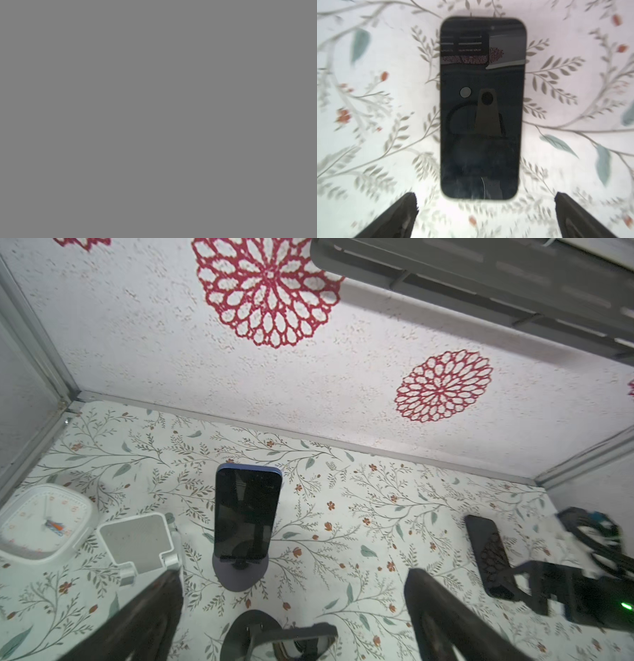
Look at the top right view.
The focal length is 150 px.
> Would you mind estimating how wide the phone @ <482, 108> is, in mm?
71 mm
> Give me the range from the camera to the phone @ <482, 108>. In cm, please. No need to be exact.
13 cm
